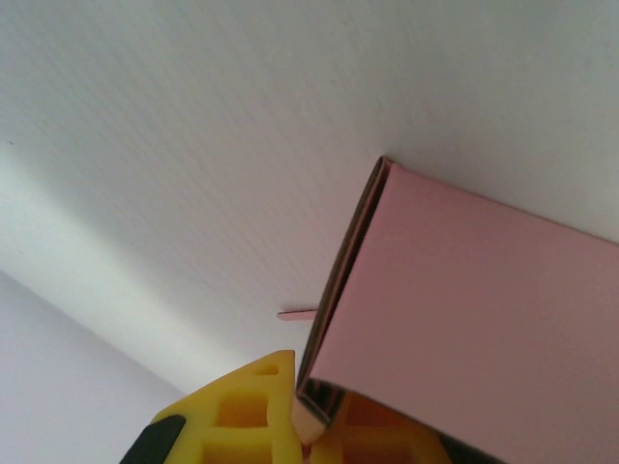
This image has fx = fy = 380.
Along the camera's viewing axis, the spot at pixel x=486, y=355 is 5.4 cm out.
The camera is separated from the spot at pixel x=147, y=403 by 58.3 cm.
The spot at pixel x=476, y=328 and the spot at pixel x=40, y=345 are 54.7 cm apart.
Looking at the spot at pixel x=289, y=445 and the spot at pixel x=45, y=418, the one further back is the spot at pixel x=45, y=418.
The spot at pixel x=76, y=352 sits 49.2 cm from the camera.
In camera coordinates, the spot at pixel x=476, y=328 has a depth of 5.5 cm.
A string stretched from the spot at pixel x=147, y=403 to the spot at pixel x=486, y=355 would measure 64.4 cm.
